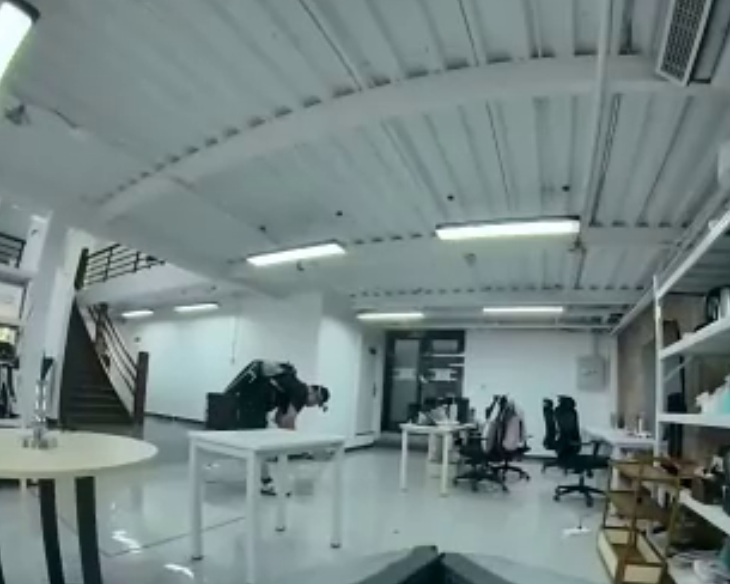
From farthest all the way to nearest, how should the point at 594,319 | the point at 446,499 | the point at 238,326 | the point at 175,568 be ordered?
the point at 238,326
the point at 594,319
the point at 446,499
the point at 175,568

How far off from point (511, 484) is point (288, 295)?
4.172 metres

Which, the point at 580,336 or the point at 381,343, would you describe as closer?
the point at 580,336

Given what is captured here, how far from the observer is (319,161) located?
9.743ft

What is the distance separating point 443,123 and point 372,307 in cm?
354.2

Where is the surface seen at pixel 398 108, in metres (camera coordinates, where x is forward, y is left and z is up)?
(2.054, -0.166, 1.068)

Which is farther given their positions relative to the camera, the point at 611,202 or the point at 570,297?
the point at 570,297

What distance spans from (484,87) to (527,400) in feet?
13.699

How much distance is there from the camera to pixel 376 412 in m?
5.317

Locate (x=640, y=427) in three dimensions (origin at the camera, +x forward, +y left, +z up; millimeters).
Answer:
(3075, -3067, -1410)

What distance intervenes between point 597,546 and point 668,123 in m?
3.018

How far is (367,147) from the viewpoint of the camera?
9.027ft

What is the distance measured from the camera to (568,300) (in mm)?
4625

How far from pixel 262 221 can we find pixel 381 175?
155.4cm

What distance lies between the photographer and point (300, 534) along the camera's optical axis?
7.132ft

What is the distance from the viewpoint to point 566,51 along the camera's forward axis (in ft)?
5.389

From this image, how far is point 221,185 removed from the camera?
332.9 centimetres

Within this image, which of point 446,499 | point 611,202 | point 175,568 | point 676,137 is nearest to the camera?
point 175,568

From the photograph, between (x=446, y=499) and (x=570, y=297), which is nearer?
(x=446, y=499)

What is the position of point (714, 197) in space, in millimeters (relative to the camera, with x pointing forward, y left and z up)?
(2137, -2744, 947)

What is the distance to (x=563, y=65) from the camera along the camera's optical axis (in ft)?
5.407

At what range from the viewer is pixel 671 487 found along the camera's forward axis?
1304 mm

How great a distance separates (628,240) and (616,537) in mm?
2776
